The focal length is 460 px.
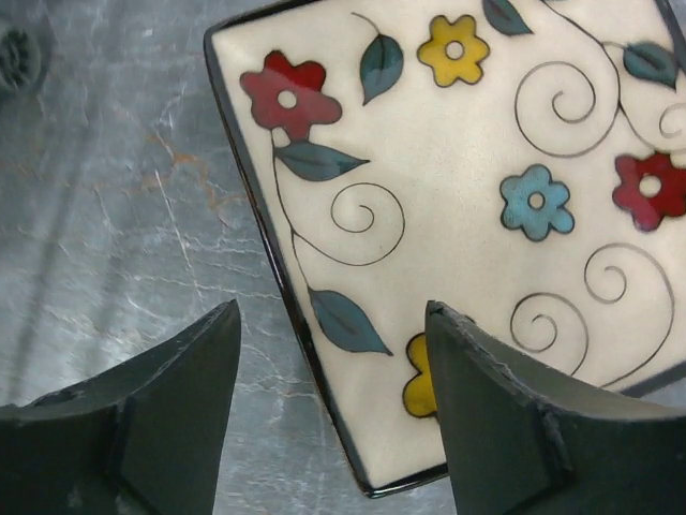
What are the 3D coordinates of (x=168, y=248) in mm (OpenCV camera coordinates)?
(-78, -4, 207)

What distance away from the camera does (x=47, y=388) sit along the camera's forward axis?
197mm

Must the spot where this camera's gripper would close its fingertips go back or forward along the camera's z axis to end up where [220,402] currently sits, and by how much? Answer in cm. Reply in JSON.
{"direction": "back", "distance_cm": 2.9}

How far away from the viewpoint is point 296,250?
19.5cm

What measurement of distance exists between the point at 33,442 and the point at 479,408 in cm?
7.5

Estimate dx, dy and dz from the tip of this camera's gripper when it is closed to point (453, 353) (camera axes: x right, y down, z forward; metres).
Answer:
(0.030, 0.005, -0.040)

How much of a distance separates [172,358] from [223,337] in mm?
28

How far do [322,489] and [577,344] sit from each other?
0.431 feet

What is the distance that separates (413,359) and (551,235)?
0.086m

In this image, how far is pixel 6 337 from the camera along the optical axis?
19.7 cm

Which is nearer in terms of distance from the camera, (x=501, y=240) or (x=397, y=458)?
(x=397, y=458)

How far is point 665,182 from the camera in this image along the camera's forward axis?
21.8cm

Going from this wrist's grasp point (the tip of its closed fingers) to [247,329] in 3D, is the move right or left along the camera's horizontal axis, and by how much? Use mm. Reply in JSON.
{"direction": "left", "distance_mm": 40}

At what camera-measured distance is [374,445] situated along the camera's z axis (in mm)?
190

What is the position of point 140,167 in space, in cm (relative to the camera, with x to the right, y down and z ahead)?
(-9.2, -4.1, 20.9)

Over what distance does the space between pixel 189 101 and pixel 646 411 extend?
0.209 meters

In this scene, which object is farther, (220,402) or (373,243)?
(373,243)

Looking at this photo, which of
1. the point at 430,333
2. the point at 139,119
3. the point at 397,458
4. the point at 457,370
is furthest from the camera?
the point at 139,119

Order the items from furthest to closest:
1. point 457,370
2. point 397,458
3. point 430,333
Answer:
1. point 397,458
2. point 430,333
3. point 457,370

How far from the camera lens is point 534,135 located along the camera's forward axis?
0.708 feet

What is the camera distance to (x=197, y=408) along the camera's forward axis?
0.100 meters

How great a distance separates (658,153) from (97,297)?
0.875ft

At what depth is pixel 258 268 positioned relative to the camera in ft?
0.690

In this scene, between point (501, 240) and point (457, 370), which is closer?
point (457, 370)

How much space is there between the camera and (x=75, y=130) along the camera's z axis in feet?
0.679

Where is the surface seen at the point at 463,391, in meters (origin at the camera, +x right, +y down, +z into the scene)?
(0.027, 0.030, 0.103)

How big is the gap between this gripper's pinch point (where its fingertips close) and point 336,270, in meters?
0.050
